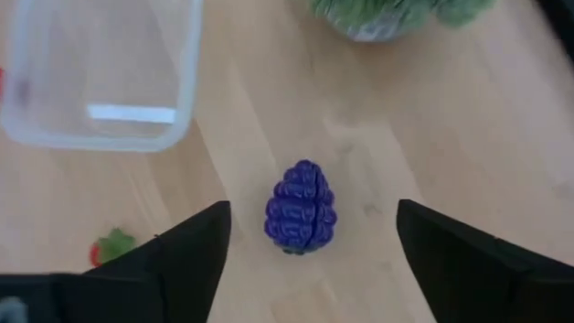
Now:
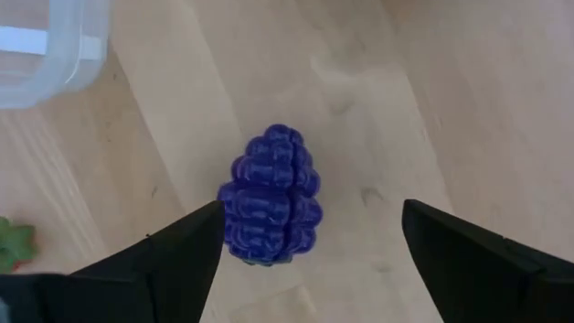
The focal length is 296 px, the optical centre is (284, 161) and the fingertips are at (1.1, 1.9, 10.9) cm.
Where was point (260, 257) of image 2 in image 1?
[297, 243]
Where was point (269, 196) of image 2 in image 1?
[301, 203]
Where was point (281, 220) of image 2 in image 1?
[309, 218]
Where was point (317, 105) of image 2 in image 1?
[328, 149]
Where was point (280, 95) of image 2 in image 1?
[302, 141]
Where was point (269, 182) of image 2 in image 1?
[301, 195]
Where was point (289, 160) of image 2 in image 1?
[313, 181]
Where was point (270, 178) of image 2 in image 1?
[301, 192]
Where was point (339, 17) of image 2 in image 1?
[340, 88]
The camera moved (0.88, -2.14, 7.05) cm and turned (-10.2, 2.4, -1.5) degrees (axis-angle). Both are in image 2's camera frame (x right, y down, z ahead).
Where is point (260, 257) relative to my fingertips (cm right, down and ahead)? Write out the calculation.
Same point in image 1: (297, 243)
Lens distortion: small
Corrected for the turn = (297, 243) rotated by (10.2, -2.4, 1.5) degrees = (283, 188)
Shift in y = 188 - 257 = -69 px
Pixels from centre = 188 - 161 = 27 px
Depth = (focal length * move down - pixels from centre * move ahead) / shift = (296 * (-2.14) - 27 * 7.05) / (-69) = (-633.44 - 190.35) / (-69) = -823.79 / (-69) = 11.9 cm
Right of the camera = (x - centre x) * depth / focal length = (260 - 284) * 11.9 / 296 = -1.0 cm
Down from the camera = (y - centre y) * depth / focal length = (257 - 161) * 11.9 / 296 = 3.9 cm
From the fingertips = (right, down, depth) - fingertips = (-1.0, 3.9, 11.9) - (1.1, 1.9, 10.9) = (-2.1, 2.0, 1.0) cm
Would closing now pinch that exact spot? no
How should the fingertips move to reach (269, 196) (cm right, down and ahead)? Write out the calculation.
Same point in image 1: (301, 203)
Lens distortion: small
Corrected for the turn = (301, 203) rotated by (10.2, -2.4, 1.5) degrees = (288, 150)
Shift in y = 150 - 196 = -46 px
Pixels from centre = 150 - 161 = -11 px
Depth = (focal length * move down - pixels from centre * move ahead) / shift = (296 * (-2.14) - (-11) * 7.05) / (-46) = (-633.44 - (-77.55)) / (-46) = -555.89 / (-46) = 12.1 cm
Right of the camera = (x - centre x) * depth / focal length = (269 - 284) * 12.1 / 296 = -0.6 cm
Down from the camera = (y - centre y) * depth / focal length = (196 - 161) * 12.1 / 296 = 1.4 cm
From the fingertips = (right, down, depth) - fingertips = (-0.6, 1.4, 12.1) - (1.1, 1.9, 10.9) = (-1.7, -0.5, 1.2) cm
Would closing now pinch that exact spot? maybe
